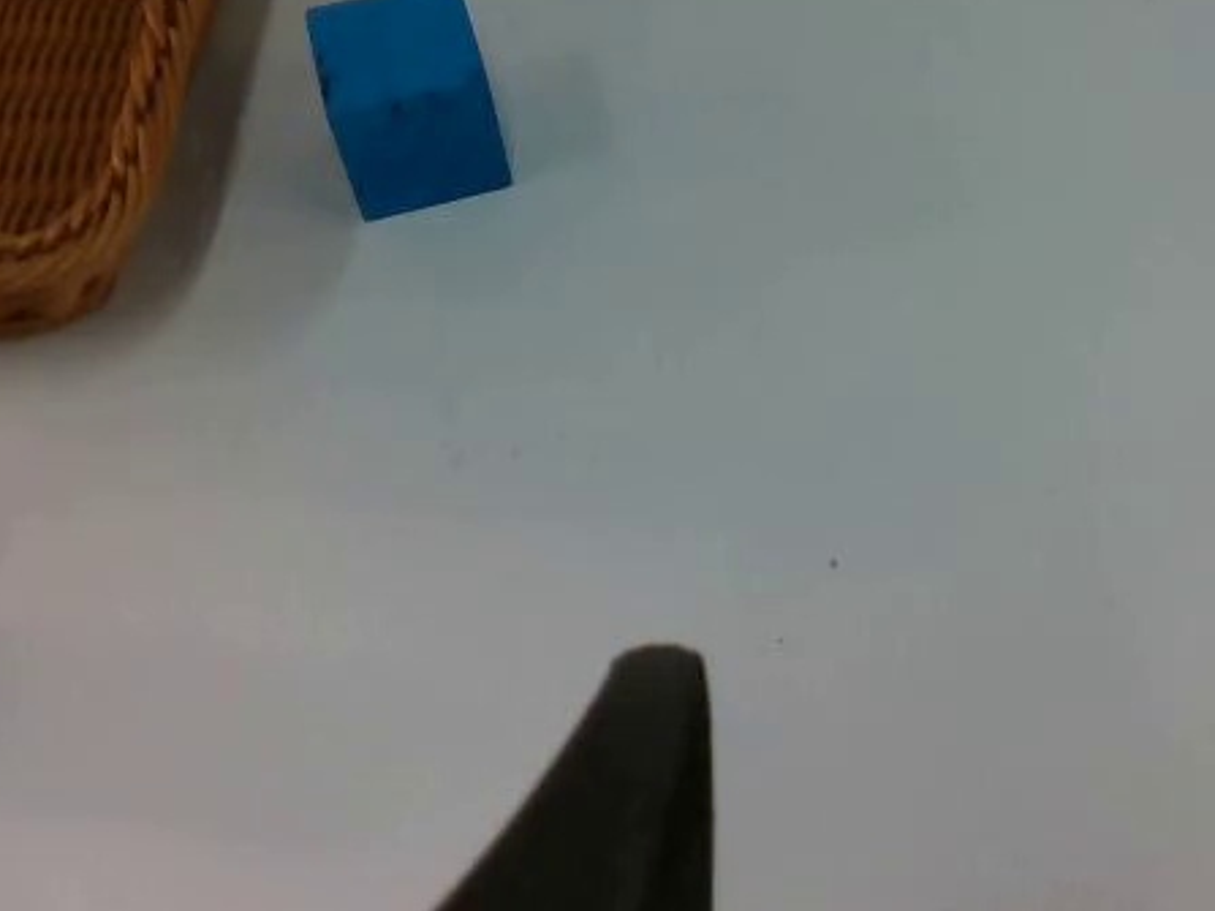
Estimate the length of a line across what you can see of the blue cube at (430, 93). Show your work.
Physical size ≈ 4.9 cm
Edge pixels: (326, 119), (487, 79)
Size in the image = √((487 - 326)² + (119 - 79)²) = 166 px
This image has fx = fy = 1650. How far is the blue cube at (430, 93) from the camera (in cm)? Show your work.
Depth = focal length · physical size / size in the image = 1650 · 4.9 / 166 = 48.7 cm
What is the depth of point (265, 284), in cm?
51.5
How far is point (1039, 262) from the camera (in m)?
0.51
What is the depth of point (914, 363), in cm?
48.7
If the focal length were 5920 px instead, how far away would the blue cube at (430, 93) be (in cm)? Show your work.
Depth = focal length · physical size / size in the image = 5920 · 4.9 / 166 = 174.7 cm
